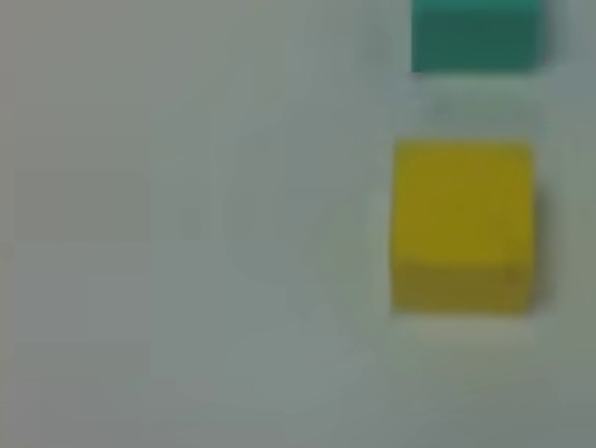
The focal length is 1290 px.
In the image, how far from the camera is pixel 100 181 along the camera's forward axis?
0.410 meters

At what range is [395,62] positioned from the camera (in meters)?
0.426

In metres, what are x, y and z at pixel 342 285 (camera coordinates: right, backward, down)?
(0.013, -0.387, 0.018)

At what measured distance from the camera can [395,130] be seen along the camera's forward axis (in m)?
0.413

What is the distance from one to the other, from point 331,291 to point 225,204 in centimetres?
4.5

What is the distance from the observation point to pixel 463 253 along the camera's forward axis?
13.82 inches

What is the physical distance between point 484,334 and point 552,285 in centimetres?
2.6

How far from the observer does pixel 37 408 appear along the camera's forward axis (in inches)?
14.75

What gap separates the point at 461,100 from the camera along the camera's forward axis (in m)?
0.417

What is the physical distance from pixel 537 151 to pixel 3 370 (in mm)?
174

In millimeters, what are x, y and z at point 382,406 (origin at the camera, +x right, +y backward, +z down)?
(24, -367, 52)

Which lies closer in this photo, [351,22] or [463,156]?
[463,156]

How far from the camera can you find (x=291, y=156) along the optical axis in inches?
16.17

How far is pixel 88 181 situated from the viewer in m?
0.410

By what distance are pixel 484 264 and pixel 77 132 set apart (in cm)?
14.5

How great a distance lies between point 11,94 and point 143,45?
0.146 ft

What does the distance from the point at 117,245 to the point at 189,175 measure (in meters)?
0.032

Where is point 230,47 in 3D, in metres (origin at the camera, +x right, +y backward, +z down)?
(-0.022, -0.434, -0.059)

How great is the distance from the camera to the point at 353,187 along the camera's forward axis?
0.403m
